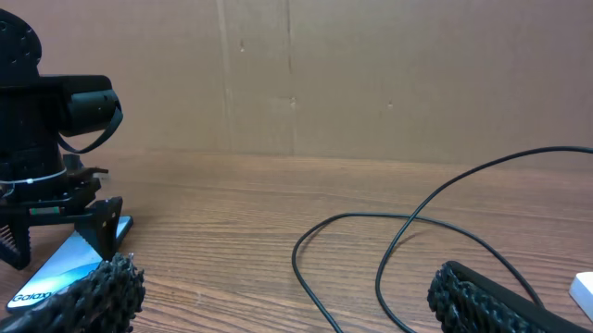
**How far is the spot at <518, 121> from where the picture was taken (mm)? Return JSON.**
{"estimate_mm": 527}

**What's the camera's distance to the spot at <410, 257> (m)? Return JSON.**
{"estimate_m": 0.358}

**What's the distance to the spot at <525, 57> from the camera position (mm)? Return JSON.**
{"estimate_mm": 489}

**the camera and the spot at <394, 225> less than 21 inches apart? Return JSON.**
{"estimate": true}

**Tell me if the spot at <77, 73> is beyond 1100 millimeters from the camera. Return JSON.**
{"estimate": false}

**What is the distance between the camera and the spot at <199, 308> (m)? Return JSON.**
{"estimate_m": 0.306}

